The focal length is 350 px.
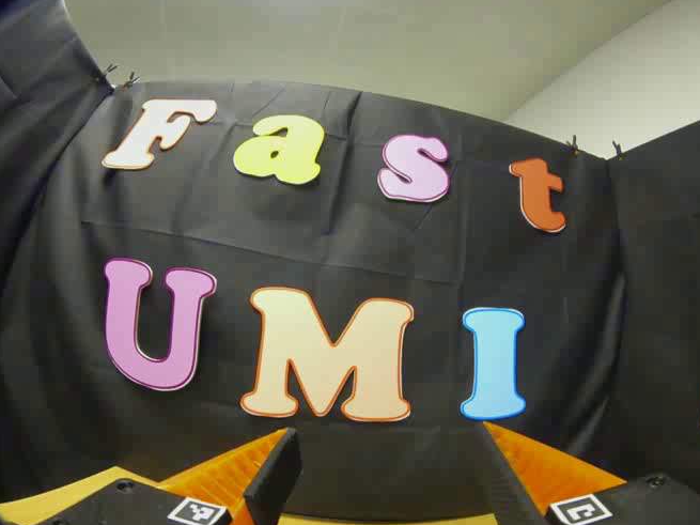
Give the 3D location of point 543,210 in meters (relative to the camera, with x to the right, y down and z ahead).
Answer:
(0.526, -0.171, 0.823)

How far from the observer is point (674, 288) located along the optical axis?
0.572 meters

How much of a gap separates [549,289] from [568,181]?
422mm

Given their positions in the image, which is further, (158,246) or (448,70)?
(448,70)

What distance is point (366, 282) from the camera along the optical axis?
2.392 ft

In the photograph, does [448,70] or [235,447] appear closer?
[235,447]

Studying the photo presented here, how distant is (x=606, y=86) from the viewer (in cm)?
115.1

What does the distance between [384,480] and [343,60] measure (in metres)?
2.506

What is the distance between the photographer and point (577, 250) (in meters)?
0.755

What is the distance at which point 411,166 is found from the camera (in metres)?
0.859

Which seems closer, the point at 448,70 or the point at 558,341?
the point at 558,341

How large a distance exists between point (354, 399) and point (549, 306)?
515 millimetres

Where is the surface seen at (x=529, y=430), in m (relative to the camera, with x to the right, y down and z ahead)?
(0.397, 0.431, 0.607)

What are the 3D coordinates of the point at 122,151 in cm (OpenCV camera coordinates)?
(-67.0, -36.9, 78.4)

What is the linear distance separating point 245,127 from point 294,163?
0.687 ft

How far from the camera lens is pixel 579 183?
2.747 ft

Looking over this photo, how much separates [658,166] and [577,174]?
0.324m

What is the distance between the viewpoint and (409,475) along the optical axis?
22.87 inches

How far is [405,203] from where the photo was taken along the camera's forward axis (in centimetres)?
81.4

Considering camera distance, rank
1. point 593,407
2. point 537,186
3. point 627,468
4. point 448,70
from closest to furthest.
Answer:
point 627,468 < point 593,407 < point 537,186 < point 448,70

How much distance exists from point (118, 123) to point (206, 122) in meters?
0.341

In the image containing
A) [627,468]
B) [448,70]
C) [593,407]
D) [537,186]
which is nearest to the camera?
[627,468]

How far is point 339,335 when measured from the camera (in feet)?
2.222
